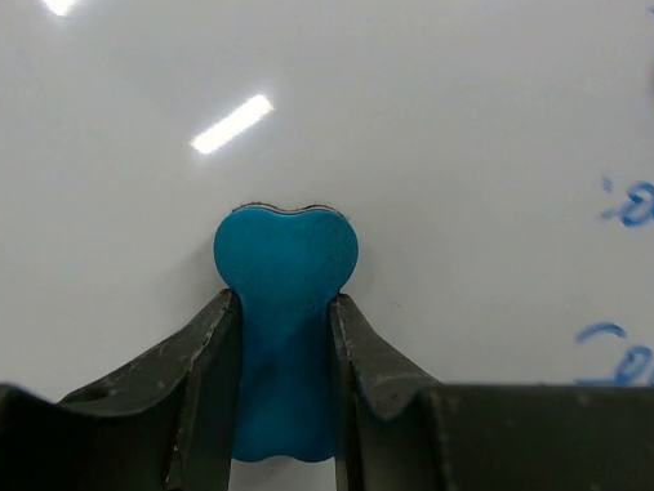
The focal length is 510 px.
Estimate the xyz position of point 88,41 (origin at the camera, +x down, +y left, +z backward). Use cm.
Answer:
(-6.0, 7.0, -14.5)

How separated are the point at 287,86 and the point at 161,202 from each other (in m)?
0.052

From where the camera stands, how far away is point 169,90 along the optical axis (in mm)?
149

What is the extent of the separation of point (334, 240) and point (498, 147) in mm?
64

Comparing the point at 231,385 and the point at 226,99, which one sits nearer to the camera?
the point at 231,385

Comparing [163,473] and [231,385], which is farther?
[231,385]

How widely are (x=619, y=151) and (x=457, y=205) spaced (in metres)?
0.053

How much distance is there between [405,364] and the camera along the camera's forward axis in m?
0.093

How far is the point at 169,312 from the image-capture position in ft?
0.523

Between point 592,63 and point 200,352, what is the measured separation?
142mm

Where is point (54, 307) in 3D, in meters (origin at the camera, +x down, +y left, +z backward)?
(0.020, 0.087, -0.157)

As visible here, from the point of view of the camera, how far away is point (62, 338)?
15.8cm

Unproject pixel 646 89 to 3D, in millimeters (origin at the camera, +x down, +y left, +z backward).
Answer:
(-48, -98, -157)

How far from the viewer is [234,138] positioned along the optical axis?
0.152 metres

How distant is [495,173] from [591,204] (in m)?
0.033

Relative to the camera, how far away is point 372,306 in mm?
163

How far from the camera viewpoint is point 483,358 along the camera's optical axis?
0.169 metres

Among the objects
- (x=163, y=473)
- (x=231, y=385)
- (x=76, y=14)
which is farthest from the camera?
(x=76, y=14)

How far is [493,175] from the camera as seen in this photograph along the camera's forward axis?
15.9 centimetres

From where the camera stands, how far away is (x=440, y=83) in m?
0.154

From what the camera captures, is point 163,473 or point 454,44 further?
point 454,44

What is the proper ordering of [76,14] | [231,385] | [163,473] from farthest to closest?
1. [76,14]
2. [231,385]
3. [163,473]

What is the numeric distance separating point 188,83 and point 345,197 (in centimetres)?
5.8
